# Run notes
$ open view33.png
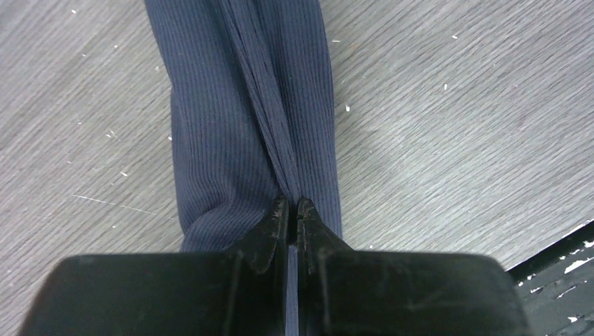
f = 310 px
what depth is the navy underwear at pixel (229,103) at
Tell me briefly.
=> 14.1 centimetres.
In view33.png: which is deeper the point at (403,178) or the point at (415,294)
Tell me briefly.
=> the point at (403,178)
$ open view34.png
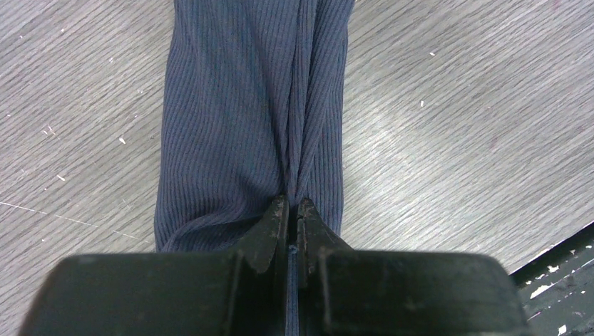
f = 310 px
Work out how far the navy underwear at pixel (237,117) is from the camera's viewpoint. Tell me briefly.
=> 14.3 centimetres, roughly.
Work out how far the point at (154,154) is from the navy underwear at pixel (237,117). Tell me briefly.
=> I get 4.4 centimetres.
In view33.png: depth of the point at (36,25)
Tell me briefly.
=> I'd estimate 15.6 centimetres.
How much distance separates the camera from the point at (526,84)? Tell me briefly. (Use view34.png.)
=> Roughly 15.2 centimetres from the viewpoint.
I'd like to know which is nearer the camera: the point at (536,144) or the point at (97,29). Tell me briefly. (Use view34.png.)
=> The point at (97,29), it seems.
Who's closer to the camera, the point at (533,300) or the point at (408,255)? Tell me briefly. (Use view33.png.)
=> The point at (408,255) is closer to the camera.
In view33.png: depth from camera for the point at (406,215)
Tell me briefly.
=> Approximately 16.8 centimetres.
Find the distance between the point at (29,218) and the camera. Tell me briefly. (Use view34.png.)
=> It's roughly 14.7 centimetres from the lens.
